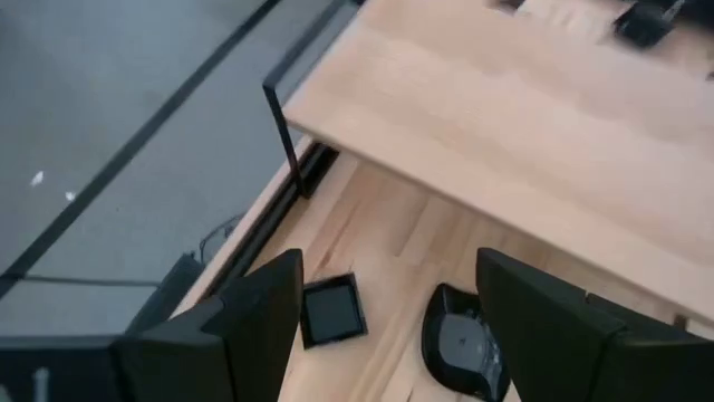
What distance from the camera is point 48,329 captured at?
1198 millimetres

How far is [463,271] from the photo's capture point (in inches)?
14.98

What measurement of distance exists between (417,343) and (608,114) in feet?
0.850

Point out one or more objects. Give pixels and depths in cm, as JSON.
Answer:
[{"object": "rounded plate", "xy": [463, 340], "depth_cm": 33.1}, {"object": "small square plate", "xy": [331, 309], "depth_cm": 36.5}]

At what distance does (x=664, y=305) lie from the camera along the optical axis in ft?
0.758

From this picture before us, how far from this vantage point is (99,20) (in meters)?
1.790

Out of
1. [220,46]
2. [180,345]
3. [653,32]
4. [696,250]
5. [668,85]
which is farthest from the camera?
[220,46]

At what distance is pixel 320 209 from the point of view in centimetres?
41.2

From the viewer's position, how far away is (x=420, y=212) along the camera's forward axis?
0.407 m

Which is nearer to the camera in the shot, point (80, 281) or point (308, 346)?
point (308, 346)

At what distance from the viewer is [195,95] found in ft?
5.234

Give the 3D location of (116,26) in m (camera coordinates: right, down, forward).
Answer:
(-1.207, -0.886, 1.774)

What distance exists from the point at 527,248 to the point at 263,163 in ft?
4.003

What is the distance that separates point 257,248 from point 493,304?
0.328 meters

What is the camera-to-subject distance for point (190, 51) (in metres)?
1.700

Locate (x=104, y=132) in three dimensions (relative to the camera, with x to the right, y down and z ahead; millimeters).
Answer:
(-1087, -309, 1522)

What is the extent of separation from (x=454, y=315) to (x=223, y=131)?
4.635 feet

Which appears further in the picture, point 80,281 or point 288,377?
point 80,281
